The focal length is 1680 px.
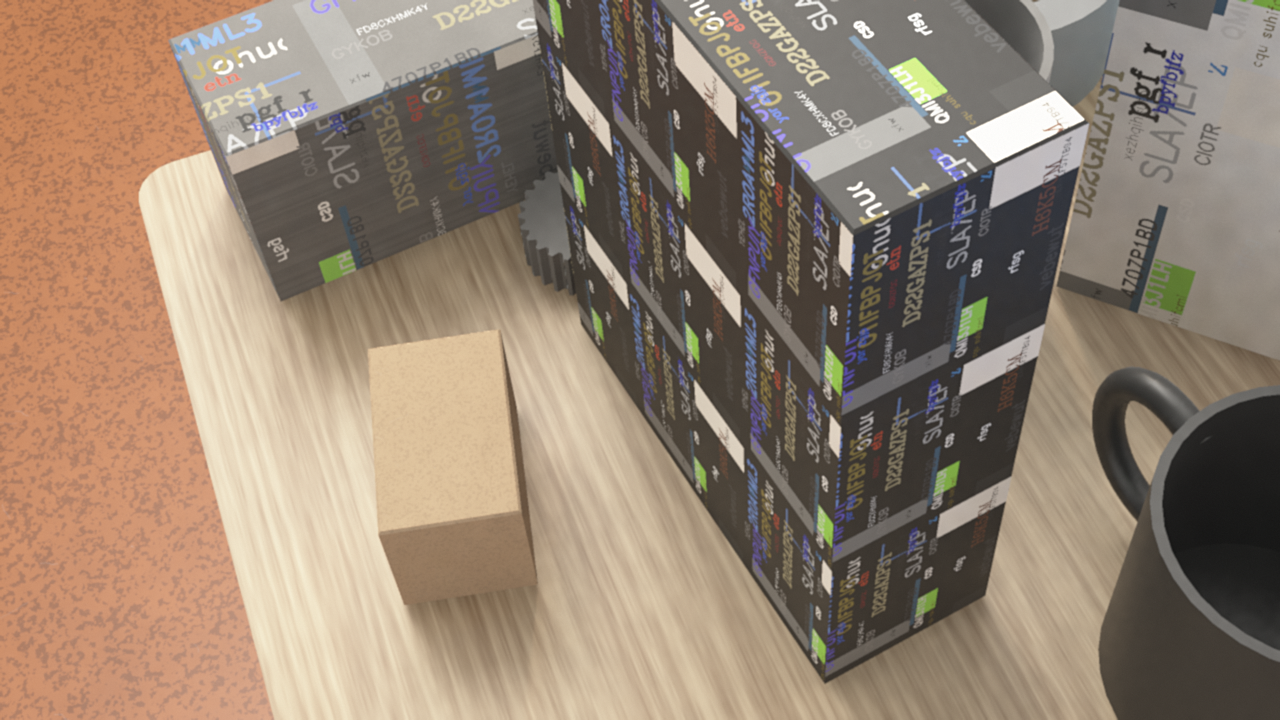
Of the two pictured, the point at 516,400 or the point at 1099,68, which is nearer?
the point at 516,400

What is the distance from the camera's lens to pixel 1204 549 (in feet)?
1.71

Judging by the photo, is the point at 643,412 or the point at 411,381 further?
the point at 643,412

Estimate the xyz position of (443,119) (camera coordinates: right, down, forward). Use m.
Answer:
(-0.067, -0.083, 0.578)

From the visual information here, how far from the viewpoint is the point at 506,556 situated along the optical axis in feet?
1.69

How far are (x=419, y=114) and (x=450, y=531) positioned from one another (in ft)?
0.50

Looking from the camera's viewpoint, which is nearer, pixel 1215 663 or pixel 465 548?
pixel 1215 663

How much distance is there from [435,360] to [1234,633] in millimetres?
250

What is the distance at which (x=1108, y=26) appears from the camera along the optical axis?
0.62m

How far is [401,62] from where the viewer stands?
565 mm

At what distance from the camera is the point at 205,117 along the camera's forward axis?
561 millimetres

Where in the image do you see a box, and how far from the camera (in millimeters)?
(449, 468), 507 millimeters

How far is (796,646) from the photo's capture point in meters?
0.52

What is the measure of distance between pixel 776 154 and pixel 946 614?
0.21 metres

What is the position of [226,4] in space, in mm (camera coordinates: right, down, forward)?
(-429, -369, 1749)

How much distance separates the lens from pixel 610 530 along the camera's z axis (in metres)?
0.54

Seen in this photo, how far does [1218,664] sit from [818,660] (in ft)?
0.39

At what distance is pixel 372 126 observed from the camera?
565mm
